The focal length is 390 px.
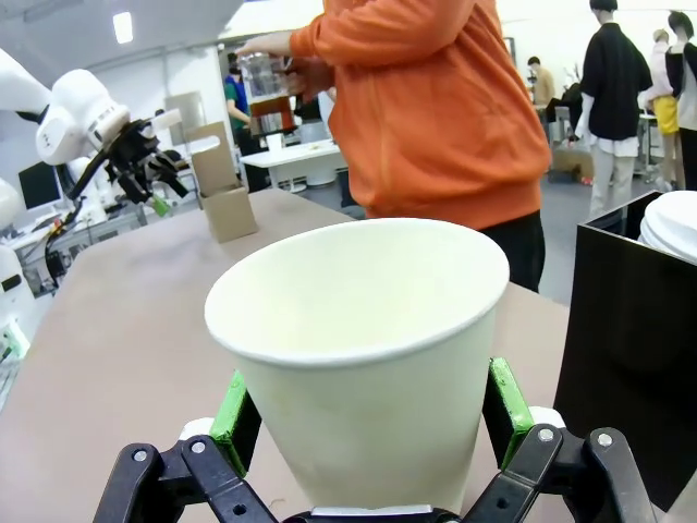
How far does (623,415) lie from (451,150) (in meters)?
0.438

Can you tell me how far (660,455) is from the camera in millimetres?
151

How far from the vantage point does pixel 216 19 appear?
14.933 ft

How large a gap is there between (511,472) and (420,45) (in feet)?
1.747

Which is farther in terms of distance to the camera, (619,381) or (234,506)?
(619,381)

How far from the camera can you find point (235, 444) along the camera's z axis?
0.101m

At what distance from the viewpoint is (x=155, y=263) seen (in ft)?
2.278

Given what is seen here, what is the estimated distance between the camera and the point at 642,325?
0.153 m

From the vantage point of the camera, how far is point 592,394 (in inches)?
7.57

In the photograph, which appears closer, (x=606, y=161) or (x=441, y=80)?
(x=441, y=80)

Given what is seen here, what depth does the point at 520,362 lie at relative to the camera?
29.8 centimetres

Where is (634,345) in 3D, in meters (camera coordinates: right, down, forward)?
(0.143, 0.037, 0.160)

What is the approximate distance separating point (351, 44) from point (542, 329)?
0.447m

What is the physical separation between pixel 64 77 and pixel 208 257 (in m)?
0.449

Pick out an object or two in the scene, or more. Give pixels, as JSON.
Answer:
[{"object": "cup", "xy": [359, 326]}]

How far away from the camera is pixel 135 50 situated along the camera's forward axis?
4.856 metres

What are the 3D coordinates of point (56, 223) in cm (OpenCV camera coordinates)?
(-188.4, -30.7, 206.4)

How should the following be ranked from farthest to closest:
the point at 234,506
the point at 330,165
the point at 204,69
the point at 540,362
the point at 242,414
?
1. the point at 204,69
2. the point at 330,165
3. the point at 540,362
4. the point at 242,414
5. the point at 234,506
